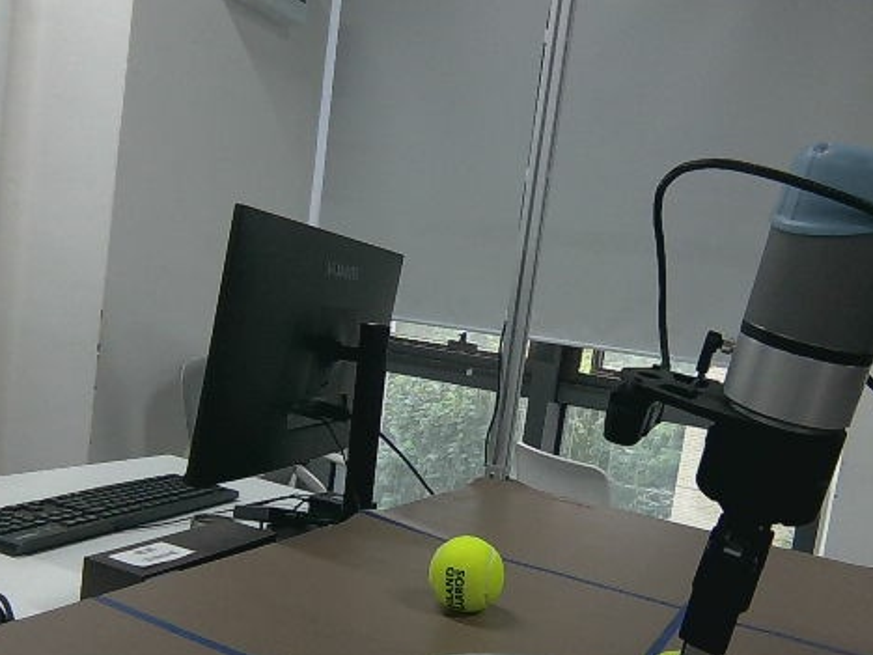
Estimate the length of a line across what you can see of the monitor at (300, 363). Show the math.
True size ≈ 31.1 cm
Edges: (282, 467), (324, 232)
Apparent size = √((324 − 282)² + (467 − 232)²) = 239 px
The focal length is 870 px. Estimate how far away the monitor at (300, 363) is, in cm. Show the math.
Depth = focal length × true size ÷ apparent size = 870 × 31.1 ÷ 239 = 113.2 cm
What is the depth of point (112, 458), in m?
2.278
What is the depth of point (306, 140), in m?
2.784
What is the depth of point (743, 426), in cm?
49.4
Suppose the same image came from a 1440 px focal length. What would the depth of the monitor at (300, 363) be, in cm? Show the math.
Depth = focal length × true size ÷ apparent size = 1440 × 31.1 ÷ 239 = 187.4 cm
